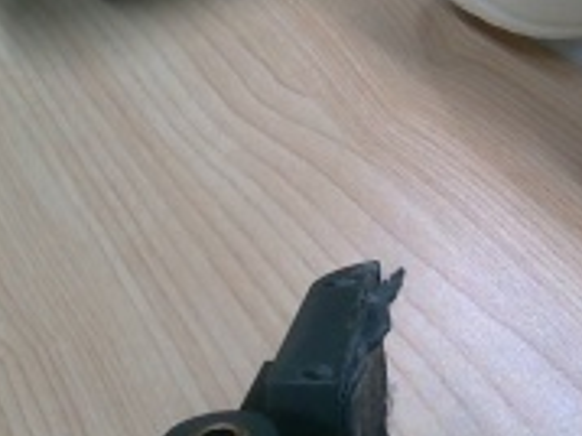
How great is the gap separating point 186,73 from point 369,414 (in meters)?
0.20

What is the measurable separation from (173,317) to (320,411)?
129 millimetres

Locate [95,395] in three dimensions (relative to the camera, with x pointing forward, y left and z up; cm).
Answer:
(19.1, 4.9, -4.6)

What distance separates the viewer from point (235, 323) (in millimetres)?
191

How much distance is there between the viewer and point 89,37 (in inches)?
11.67

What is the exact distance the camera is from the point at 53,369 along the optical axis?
200 mm

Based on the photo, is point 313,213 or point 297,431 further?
point 313,213

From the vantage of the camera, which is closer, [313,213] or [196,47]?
[313,213]

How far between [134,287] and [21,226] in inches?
2.03

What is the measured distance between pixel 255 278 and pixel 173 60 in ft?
0.35

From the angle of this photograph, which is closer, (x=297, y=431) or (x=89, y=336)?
(x=297, y=431)

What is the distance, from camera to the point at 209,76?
0.26m

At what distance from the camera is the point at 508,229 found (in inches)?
7.21

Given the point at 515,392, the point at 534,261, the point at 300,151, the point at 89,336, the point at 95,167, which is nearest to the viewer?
the point at 515,392

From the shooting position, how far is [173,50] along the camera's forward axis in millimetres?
276

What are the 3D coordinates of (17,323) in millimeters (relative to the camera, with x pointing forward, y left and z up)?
(215, 74, -30)

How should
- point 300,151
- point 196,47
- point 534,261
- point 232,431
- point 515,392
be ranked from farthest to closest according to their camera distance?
point 196,47 → point 300,151 → point 534,261 → point 515,392 → point 232,431

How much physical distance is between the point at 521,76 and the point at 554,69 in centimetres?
1.0

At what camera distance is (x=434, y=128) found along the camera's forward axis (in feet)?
0.70

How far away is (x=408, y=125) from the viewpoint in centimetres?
21.9

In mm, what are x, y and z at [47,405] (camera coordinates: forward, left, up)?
(194, 61, -48)

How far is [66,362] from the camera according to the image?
0.20 m

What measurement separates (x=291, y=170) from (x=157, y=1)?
0.12 metres
